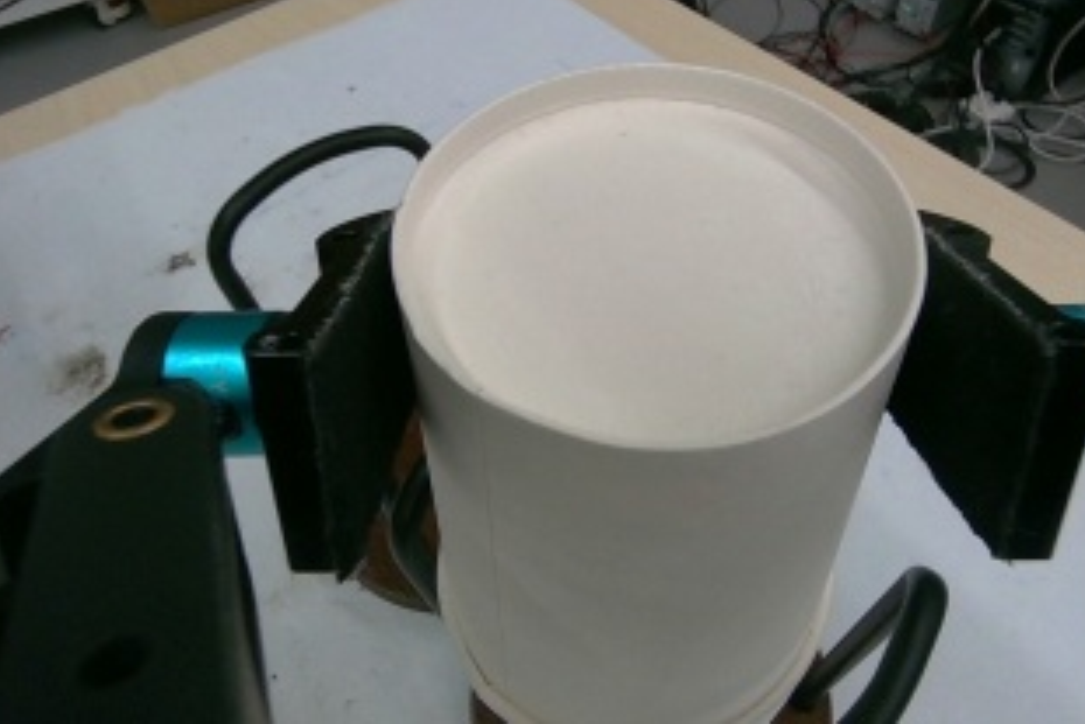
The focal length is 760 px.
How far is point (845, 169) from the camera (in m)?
0.099
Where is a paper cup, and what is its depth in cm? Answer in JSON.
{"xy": [659, 243], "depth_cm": 9.3}
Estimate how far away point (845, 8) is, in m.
1.724
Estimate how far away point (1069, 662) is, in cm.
23.5
